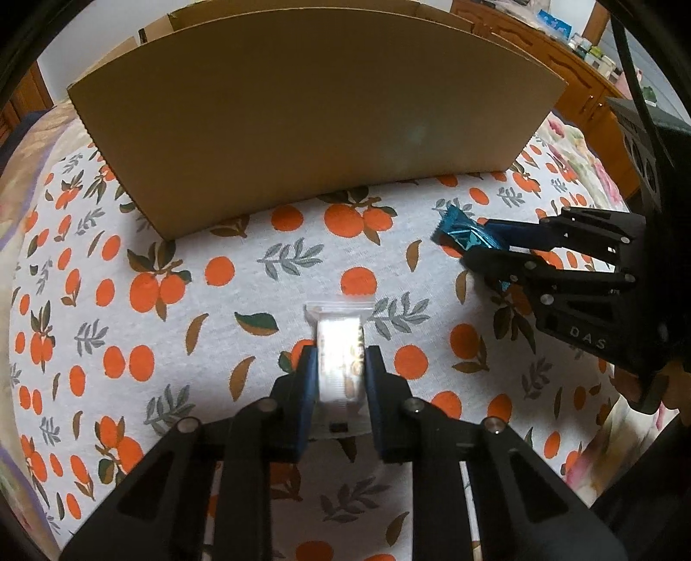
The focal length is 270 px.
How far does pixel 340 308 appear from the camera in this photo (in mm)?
128

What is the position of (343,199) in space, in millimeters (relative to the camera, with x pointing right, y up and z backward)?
(0, 59, -172)

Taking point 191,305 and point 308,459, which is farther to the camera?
point 191,305

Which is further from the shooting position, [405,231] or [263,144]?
[405,231]

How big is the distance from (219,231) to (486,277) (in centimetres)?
17.8

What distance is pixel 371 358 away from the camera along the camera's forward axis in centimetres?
11.0

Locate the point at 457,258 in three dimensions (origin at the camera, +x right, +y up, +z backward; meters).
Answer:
(0.076, 0.019, -0.164)

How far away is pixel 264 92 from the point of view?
0.273 ft

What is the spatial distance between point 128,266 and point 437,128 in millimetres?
219

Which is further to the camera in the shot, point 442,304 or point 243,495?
point 442,304

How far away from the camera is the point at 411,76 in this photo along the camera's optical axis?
94mm

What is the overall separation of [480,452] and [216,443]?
8.0 cm

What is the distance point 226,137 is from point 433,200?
147 mm

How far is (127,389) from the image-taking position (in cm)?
10.7

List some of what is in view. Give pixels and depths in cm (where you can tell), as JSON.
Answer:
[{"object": "clear-wrapped white snack", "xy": [338, 345]}, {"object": "orange-print cloth", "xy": [216, 302], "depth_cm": 13.5}]

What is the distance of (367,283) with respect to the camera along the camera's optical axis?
0.491ft

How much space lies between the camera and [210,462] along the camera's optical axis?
6.4cm

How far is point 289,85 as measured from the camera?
0.275 feet
